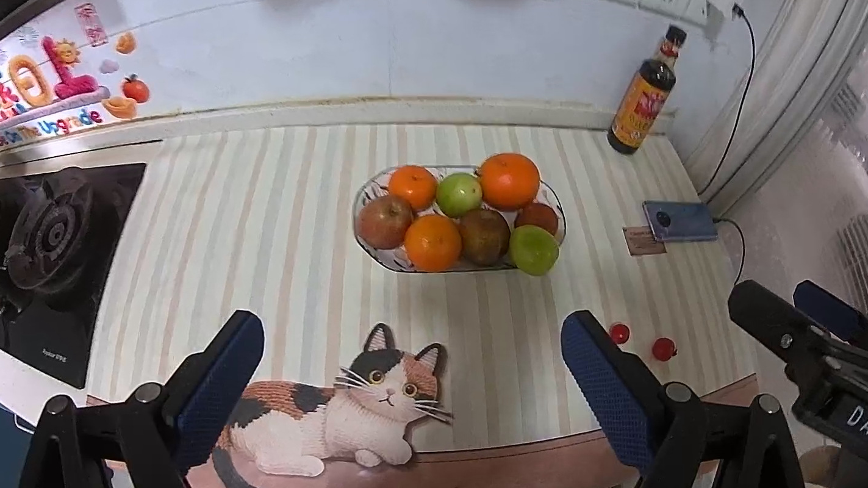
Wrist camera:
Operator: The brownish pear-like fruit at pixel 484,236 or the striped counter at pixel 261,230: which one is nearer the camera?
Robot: the brownish pear-like fruit
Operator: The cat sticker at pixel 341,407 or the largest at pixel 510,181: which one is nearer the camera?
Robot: the cat sticker
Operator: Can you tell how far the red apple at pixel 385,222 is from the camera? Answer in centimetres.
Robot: approximately 42cm
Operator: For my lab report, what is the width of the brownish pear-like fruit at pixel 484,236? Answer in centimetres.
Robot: approximately 6cm
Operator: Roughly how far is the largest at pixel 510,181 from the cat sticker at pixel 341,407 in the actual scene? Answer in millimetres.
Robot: approximately 331mm
